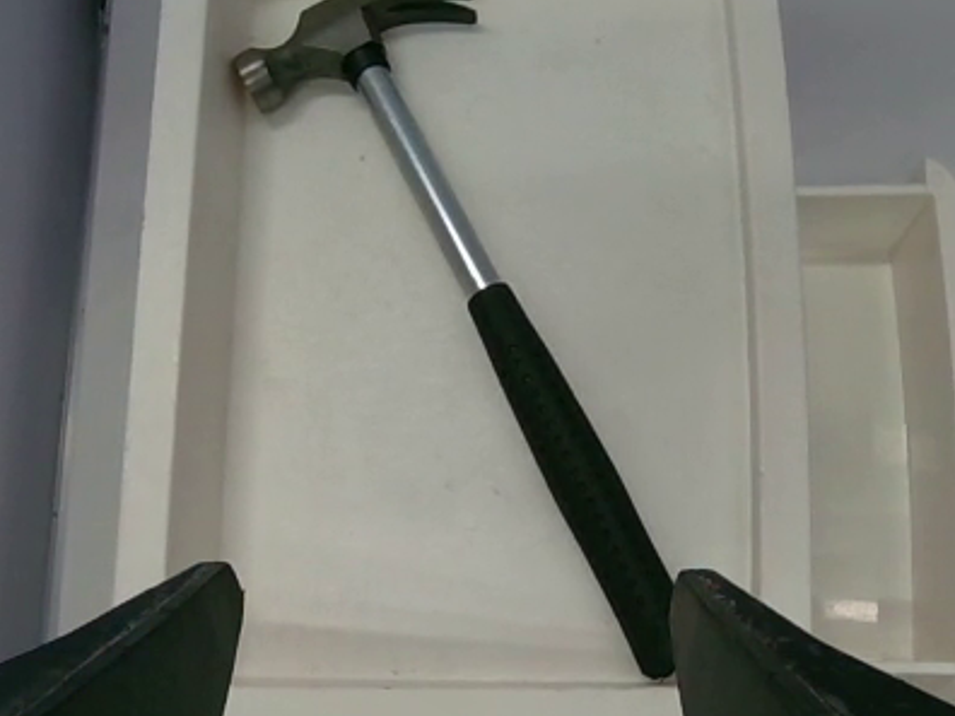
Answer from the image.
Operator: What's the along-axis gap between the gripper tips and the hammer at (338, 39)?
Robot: 22.2 centimeters
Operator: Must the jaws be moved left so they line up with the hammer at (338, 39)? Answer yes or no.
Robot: yes
